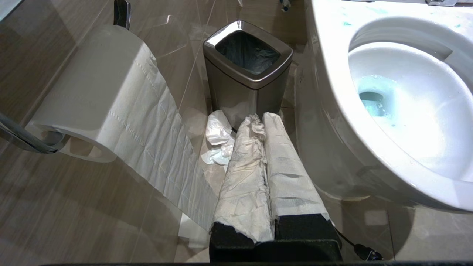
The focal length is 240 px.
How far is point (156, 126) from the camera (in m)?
0.25
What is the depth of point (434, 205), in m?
0.34
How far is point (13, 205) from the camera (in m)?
0.21
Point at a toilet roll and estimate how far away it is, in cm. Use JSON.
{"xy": [92, 95], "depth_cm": 17.6}
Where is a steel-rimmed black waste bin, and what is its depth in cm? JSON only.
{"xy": [248, 74], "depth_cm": 61.5}
